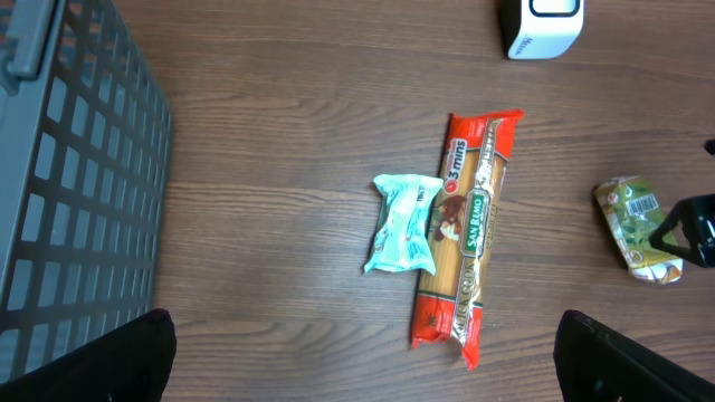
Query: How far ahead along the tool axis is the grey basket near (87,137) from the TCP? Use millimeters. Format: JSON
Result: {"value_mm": 181}
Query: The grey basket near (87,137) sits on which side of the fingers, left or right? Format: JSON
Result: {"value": "left"}
